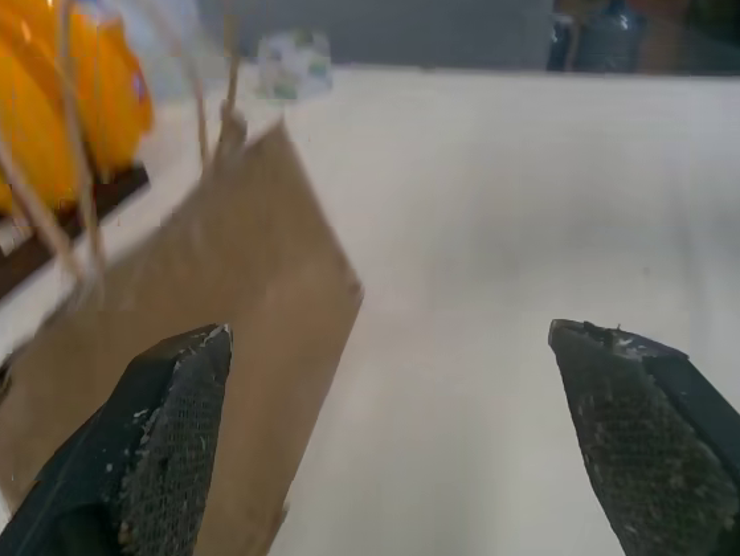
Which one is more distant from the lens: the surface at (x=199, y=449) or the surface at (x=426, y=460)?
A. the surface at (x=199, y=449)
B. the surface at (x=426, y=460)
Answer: B.
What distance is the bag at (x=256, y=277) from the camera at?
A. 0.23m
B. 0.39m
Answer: A.
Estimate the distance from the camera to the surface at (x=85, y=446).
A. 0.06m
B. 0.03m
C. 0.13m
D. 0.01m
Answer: A.
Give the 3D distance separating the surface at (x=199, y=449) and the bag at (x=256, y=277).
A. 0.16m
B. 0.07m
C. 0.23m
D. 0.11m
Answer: A.
